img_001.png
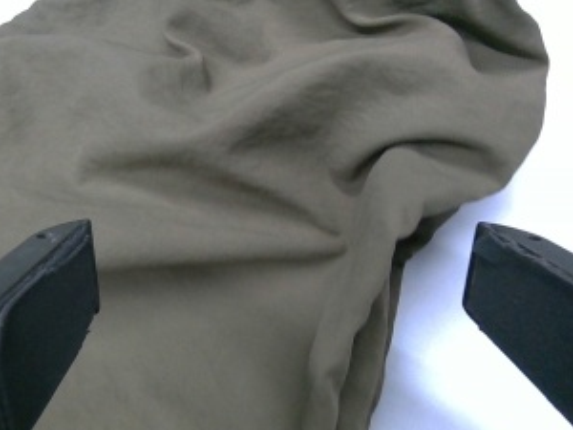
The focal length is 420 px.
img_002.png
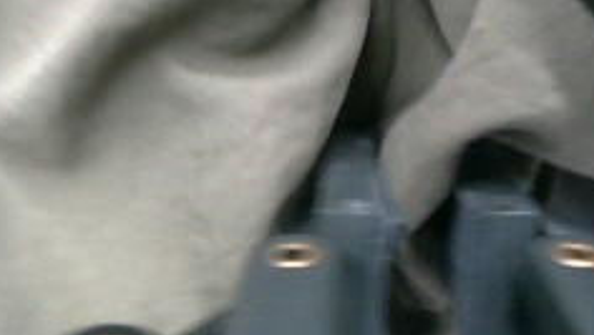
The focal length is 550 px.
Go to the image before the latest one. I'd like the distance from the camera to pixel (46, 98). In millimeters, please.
approx. 194 millimeters
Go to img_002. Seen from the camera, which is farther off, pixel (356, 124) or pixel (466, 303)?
pixel (356, 124)
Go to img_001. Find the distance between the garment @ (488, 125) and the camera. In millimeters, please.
approx. 159 millimeters
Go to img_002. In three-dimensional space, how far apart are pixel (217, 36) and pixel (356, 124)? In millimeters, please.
approx. 34 millimeters
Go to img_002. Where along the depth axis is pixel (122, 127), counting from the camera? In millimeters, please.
approx. 112 millimeters
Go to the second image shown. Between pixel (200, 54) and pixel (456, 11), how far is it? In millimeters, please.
approx. 45 millimeters
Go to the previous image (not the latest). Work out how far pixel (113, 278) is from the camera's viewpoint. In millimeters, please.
approx. 159 millimeters
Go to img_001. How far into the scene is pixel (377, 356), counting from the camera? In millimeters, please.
approx. 121 millimeters
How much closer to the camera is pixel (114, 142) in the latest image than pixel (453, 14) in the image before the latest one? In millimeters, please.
73 millimeters
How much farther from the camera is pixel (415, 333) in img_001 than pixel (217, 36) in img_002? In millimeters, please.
50 millimeters
